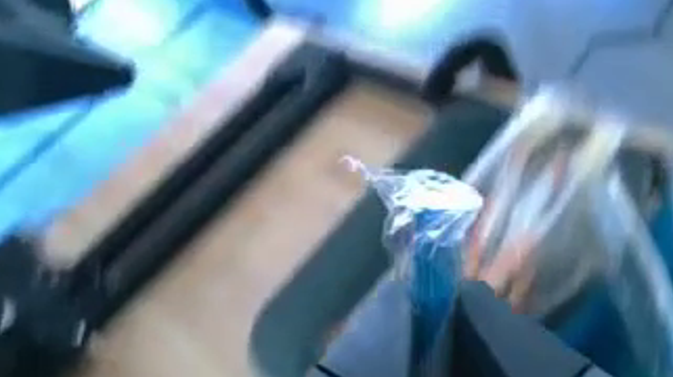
Between the spot at 315,34 and the spot at 149,13, the lens is nearest to the spot at 315,34.
The spot at 248,218 sits deeper in the scene than the spot at 435,233, by 46.1 cm.
In camera coordinates, the spot at 53,45 has a depth of 27.2 cm.
The spot at 193,202 is at a depth of 57.8 cm.
Measured from the camera, the spot at 185,166 is 61.5 cm away.
Taking depth into account, the spot at 315,34 and the spot at 53,45 are 41.3 cm apart.
From the spot at 185,166 to the spot at 149,13 it is 274.2 cm.
